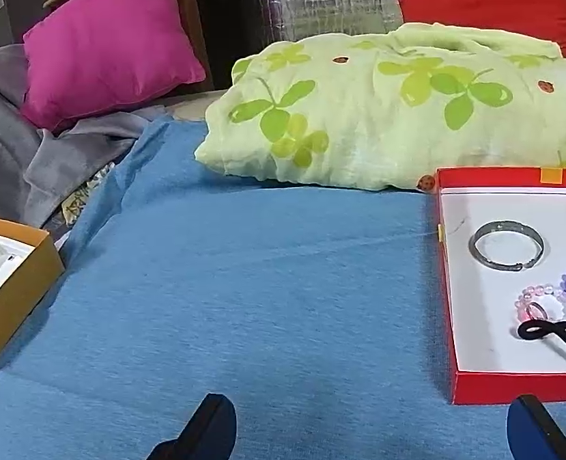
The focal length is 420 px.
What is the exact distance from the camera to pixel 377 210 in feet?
1.389

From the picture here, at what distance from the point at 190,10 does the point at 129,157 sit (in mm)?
450

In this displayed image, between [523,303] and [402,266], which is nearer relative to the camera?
[523,303]

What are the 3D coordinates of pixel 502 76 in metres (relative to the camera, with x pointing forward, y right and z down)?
(0.390, 0.226, -0.175)

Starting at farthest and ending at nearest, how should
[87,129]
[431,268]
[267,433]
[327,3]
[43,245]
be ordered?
1. [327,3]
2. [87,129]
3. [43,245]
4. [431,268]
5. [267,433]

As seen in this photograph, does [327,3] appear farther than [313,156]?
Yes

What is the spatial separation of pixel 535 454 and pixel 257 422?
200mm

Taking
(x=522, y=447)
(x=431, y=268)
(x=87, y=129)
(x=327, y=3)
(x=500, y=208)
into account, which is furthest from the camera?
(x=327, y=3)

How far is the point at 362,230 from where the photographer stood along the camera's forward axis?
15.64 inches

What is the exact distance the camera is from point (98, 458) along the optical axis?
0.821 ft

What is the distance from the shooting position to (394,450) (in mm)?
206

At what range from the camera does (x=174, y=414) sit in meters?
0.267

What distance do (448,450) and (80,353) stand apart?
0.322 metres

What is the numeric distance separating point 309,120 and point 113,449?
0.371 meters

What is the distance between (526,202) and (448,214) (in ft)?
0.281

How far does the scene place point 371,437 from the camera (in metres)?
0.218

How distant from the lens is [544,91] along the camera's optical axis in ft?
1.203

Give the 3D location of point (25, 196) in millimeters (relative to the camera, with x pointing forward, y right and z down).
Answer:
(625, -447, -72)

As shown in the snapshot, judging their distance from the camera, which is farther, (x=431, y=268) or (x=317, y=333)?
(x=431, y=268)

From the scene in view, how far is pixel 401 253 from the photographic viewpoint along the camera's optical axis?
35.9 centimetres

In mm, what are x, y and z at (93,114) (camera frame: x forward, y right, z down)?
(763, -387, -237)

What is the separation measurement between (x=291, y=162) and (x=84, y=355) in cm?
29.8

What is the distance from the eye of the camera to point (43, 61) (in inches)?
28.83
